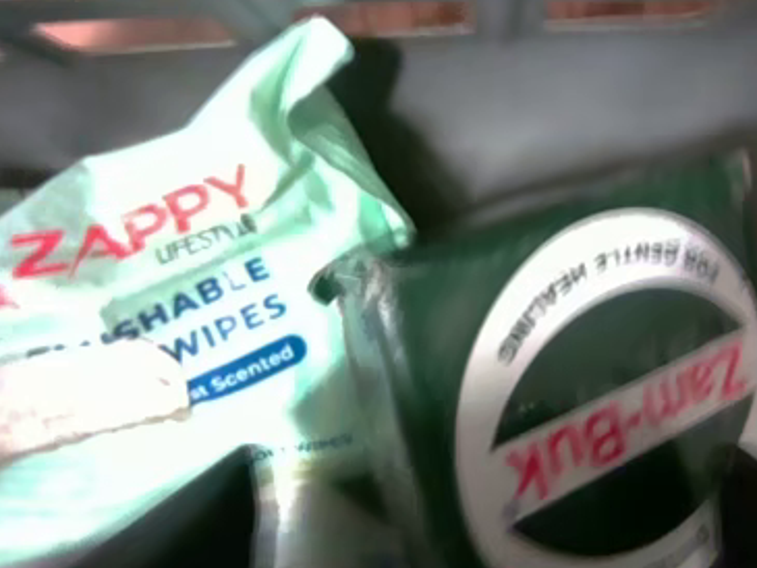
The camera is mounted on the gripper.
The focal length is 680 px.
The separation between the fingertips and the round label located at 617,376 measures 0.025 meters.
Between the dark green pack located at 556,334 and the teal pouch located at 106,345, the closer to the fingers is the dark green pack.
